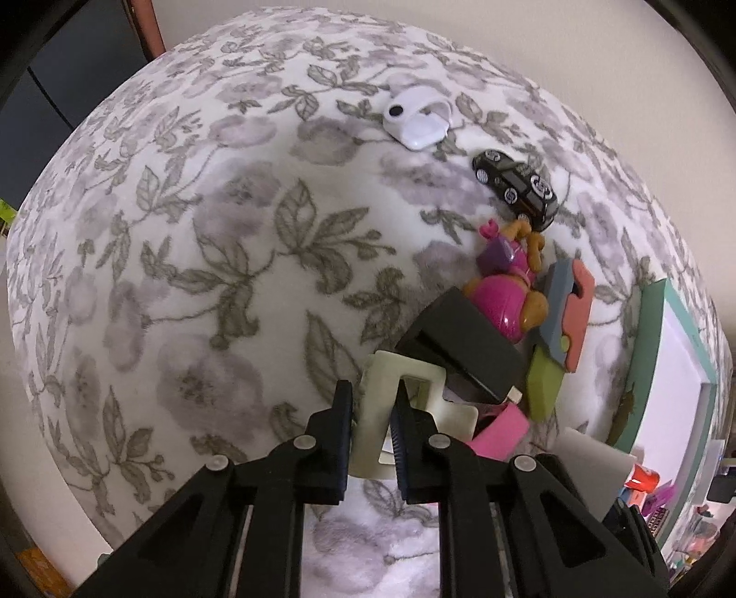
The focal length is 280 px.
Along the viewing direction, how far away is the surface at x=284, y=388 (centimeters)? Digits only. 14.0
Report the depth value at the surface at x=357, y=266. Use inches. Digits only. 6.2
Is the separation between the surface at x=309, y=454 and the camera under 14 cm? Yes.
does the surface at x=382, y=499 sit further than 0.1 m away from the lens Yes.
